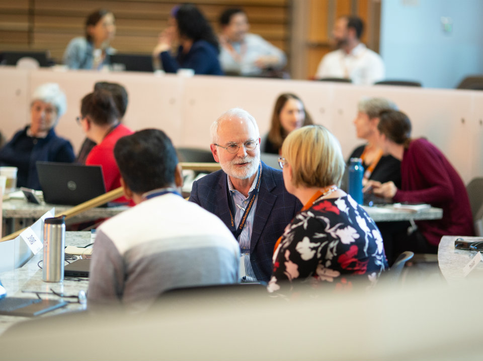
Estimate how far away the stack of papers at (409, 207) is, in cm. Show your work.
Opposite edges: (392, 206), (430, 208)
True size ~ 22.5 cm
Size in pixels = sqrt((430 - 392)**2 + (208 - 206)**2) = 38 px
Focal length ~ 1160 px
Distance = focal length * true size / size in pixels = 1160 * 22.5 / 38 = 686.8 cm
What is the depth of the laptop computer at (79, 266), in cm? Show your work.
Opposite edges: (64, 267), (89, 267)
True size ~ 8.3 cm
Size in pixels = 89 - 64 = 25 px
Distance = focal length * true size / size in pixels = 1160 * 8.3 / 25 = 385.1 cm
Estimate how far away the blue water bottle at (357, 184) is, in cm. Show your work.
Opposite edges: (357, 158), (357, 203)
True size ~ 25.8 cm
Size in pixels = 203 - 158 = 45 px
Distance = focal length * true size / size in pixels = 1160 * 25.8 / 45 = 665.1 cm
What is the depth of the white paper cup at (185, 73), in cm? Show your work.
Opposite edges: (176, 72), (194, 73)
True size ~ 17.6 cm
Size in pixels = sqrt((194 - 176)**2 + (73 - 72)**2) = 18 px
Distance = focal length * true size / size in pixels = 1160 * 17.6 / 18 = 1134.2 cm
